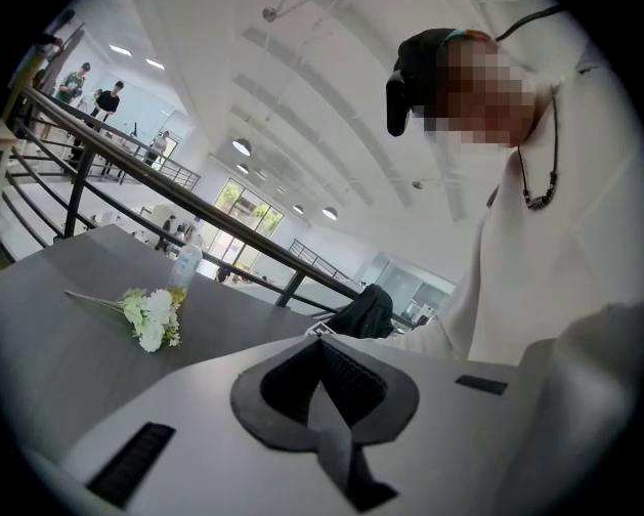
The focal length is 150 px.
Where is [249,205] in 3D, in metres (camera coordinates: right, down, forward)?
(-3.044, -2.220, 5.951)

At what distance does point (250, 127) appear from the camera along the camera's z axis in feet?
12.08

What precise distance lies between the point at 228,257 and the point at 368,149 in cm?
627.9

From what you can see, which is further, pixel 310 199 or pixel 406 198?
pixel 310 199

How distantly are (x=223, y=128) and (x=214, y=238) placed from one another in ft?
14.22

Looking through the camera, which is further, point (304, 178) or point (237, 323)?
point (304, 178)

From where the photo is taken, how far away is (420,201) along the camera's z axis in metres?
3.40

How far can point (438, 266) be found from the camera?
114.62 inches

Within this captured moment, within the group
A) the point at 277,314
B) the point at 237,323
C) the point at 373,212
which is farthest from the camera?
the point at 373,212

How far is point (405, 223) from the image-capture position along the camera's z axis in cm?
401.4

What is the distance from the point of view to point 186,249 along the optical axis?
33.6cm

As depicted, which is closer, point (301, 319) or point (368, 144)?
point (301, 319)

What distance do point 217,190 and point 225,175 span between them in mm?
699

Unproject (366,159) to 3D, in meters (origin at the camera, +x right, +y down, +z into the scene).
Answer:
(1.068, -2.386, 3.295)

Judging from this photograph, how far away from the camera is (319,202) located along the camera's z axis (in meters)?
6.46

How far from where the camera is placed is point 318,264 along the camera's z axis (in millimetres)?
5816

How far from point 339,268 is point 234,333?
490.3 centimetres

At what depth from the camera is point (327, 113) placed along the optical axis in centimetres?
254.6

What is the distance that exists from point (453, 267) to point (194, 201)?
3.93m

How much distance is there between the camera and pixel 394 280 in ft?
16.76

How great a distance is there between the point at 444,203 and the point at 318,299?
3.38 metres

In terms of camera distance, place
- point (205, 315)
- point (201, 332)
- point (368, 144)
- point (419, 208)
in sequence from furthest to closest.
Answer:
point (419, 208) > point (368, 144) > point (205, 315) > point (201, 332)

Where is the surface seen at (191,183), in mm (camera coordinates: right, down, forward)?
(-4700, -2699, 4282)
